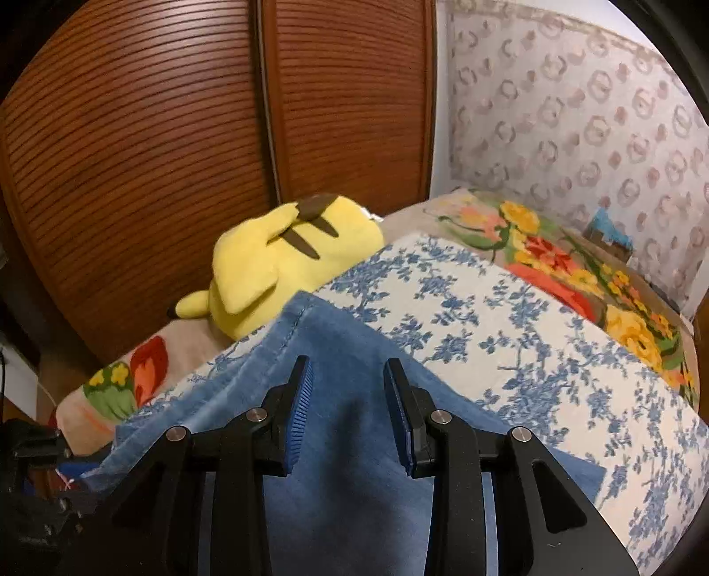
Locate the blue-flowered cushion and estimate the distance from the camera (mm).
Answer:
(510, 318), 250 mm

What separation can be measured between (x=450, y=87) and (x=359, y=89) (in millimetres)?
1388

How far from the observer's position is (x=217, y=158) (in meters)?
0.55

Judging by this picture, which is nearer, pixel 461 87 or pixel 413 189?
pixel 413 189

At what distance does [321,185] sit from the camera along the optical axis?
0.77m

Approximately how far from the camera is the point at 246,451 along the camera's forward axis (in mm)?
62

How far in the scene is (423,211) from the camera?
36.24 inches

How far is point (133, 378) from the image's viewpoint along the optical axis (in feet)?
1.45

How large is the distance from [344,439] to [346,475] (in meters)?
0.02

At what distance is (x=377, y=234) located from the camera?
1.836 ft

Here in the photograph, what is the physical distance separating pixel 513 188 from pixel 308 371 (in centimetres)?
203.6

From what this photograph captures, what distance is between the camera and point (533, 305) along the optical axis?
0.845 ft

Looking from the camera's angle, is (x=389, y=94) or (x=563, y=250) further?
(x=563, y=250)

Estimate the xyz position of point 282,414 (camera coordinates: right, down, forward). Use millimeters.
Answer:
(-21, 39, 81)

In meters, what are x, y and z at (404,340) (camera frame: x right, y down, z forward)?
(0.052, 0.043, 0.241)

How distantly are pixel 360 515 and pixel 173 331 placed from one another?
1.986 feet

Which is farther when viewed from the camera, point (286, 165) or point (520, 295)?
point (286, 165)

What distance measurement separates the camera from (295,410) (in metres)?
0.09
